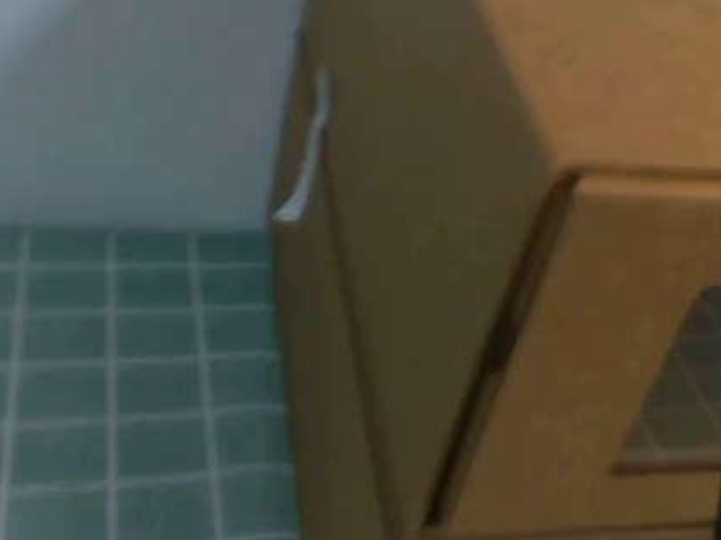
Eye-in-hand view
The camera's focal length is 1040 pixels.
Give the pixel coordinates of a pale wall. (59, 4)
Camera-to-spot at pixel (74, 114) range, in millimeters? 641 mm
For the log: distance between the spot at pixel (531, 186) and the spot at pixel (359, 504), in millimeters? 183 mm
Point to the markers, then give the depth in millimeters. I can't tell, because I don't see any markers.
